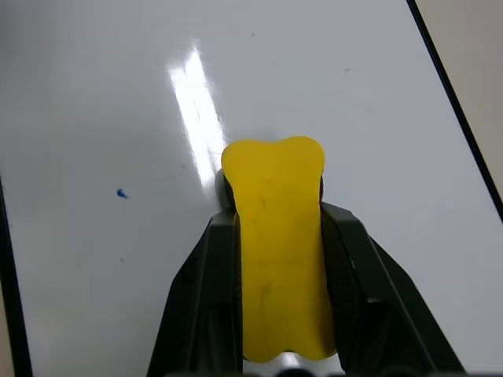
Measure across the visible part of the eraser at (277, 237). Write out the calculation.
Actual span ~ 6.1 cm
Opposite edges: (272, 142), (283, 351)
Span in the image = sqrt((283 - 272)**2 + (351 - 142)**2) = 209 px
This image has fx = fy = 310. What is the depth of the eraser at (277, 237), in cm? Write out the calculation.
Distance = focal length * actual span / span in the image = 310 * 6.1 / 209 = 9.0 cm
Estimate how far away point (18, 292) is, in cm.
9.5
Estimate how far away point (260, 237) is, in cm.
8.8
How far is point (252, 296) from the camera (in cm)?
8.2
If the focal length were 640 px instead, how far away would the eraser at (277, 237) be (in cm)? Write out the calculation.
Distance = focal length * actual span / span in the image = 640 * 6.1 / 209 = 18.7 cm
